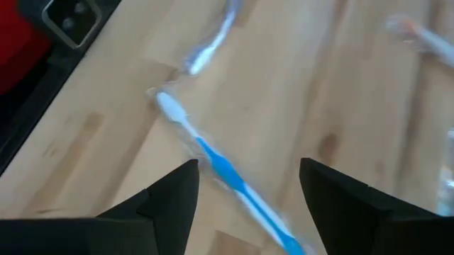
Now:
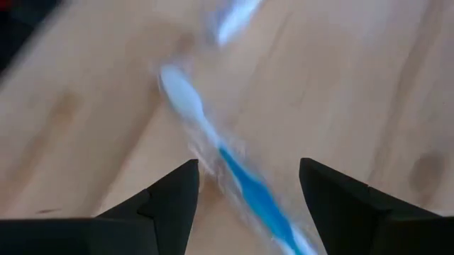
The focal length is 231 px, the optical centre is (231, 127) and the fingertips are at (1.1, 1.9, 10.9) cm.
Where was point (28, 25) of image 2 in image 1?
[64, 70]
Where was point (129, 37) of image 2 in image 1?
[133, 74]
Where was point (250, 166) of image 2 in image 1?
[218, 149]
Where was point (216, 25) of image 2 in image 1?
[190, 62]
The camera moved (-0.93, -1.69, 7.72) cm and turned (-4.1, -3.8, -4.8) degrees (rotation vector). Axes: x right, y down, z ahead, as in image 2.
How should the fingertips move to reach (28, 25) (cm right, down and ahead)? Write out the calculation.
Match in image 1: (64, 70)
Lens distortion: small
Without the rotation = (64, 70) rotated by (4.1, 3.8, 4.8) degrees = (89, 42)
Shift in x = 89 - 28 = 61 px
Pixels from centre = 89 - 231 = -142 px
Depth = (focal length * move right - pixels from centre * move ahead) / shift = (231 * (-0.93) - (-142) * 7.72) / 61 = (-214.83 - (-1096.24)) / 61 = 881.41 / 61 = 14.4 cm
Right of the camera ~ -12.9 cm
Down from the camera ~ -6.5 cm
Offset = (right, down, depth) - fingertips = (-12.9, -6.5, 14.4) - (1.1, 1.9, 10.9) = (-14.0, -8.4, 3.5) cm
Between the fingers? no
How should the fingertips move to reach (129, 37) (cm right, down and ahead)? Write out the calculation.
Match in image 1: (133, 74)
Lens distortion: small
Without the rotation = (133, 74) rotated by (4.1, 3.8, 4.8) degrees = (154, 50)
Shift in x = 154 - 129 = 25 px
Pixels from centre = 154 - 231 = -77 px
Depth = (focal length * move right - pixels from centre * move ahead) / shift = (231 * (-0.93) - (-77) * 7.72) / 25 = (-214.83 - (-594.44)) / 25 = 379.61 / 25 = 15.2 cm
Right of the camera = (x - centre x) * depth / focal length = (129 - 231) * 15.2 / 231 = -6.7 cm
Down from the camera = (y - centre y) * depth / focal length = (37 - 127) * 15.2 / 231 = -5.9 cm
Offset = (right, down, depth) - fingertips = (-6.7, -5.9, 15.2) - (1.1, 1.9, 10.9) = (-7.8, -7.8, 4.3) cm
Between the fingers? no
